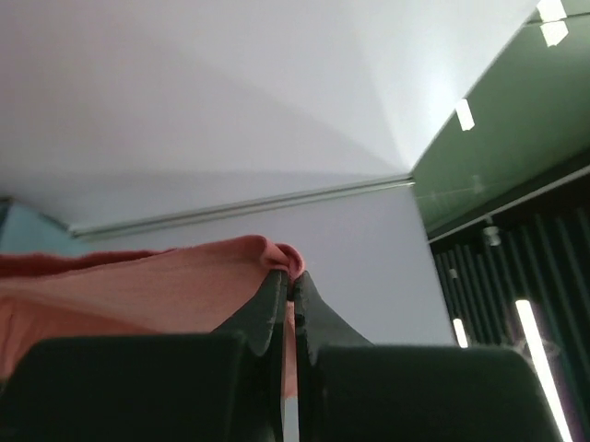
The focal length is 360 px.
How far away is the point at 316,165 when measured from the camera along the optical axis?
0.855 m

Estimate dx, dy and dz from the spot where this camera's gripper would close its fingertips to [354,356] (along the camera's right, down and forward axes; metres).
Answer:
(0.007, -0.007, -0.116)

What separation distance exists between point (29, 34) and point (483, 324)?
3.189 m

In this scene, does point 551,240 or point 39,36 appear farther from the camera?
point 551,240

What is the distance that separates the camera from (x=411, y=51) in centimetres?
50.7

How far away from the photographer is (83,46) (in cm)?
38.6

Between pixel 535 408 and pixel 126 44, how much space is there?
0.472 metres

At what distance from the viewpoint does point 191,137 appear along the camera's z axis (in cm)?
62.3

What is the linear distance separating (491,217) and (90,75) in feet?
8.550

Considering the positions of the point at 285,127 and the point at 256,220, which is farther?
the point at 256,220

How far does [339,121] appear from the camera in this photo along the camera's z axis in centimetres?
66.9

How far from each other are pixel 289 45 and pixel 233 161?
13.44 inches

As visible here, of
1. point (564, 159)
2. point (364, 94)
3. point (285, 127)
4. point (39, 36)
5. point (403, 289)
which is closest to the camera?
point (39, 36)

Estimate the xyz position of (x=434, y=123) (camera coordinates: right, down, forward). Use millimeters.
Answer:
(293, -213, 757)

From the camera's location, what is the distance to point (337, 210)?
1.031 meters

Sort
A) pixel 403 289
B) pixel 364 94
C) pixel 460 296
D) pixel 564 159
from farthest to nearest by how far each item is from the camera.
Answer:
pixel 460 296 → pixel 564 159 → pixel 403 289 → pixel 364 94

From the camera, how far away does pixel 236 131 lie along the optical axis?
24.88 inches

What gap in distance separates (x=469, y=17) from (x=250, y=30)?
0.287 meters

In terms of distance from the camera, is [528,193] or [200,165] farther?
[528,193]

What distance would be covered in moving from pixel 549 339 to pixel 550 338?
0.038ft

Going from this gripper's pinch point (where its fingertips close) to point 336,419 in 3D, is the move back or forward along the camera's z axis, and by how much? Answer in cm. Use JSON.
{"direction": "back", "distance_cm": 11.8}

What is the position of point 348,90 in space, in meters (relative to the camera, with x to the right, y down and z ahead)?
(0.084, -0.215, 0.575)

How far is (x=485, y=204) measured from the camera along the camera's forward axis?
2.529 meters

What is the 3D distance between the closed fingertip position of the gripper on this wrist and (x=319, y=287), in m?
0.855

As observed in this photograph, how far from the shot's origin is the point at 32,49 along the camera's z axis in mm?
378

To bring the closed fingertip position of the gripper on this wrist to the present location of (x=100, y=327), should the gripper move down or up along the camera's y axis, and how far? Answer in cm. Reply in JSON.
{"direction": "down", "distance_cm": 3.5}

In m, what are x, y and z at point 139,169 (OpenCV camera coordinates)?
(-0.309, -0.108, 0.706)
